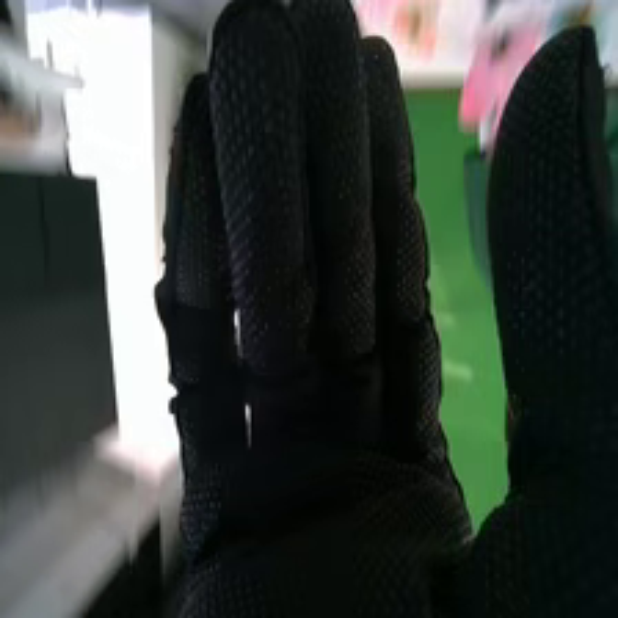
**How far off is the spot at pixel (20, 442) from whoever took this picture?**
0.552 m.

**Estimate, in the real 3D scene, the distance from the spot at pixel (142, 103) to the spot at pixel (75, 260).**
1.869 m.

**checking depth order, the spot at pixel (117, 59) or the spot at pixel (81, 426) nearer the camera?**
The spot at pixel (81, 426).

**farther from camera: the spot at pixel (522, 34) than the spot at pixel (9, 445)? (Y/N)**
N.

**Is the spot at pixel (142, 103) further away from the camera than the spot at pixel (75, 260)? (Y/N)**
Y.

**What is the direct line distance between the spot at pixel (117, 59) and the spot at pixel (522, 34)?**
2.510 m.

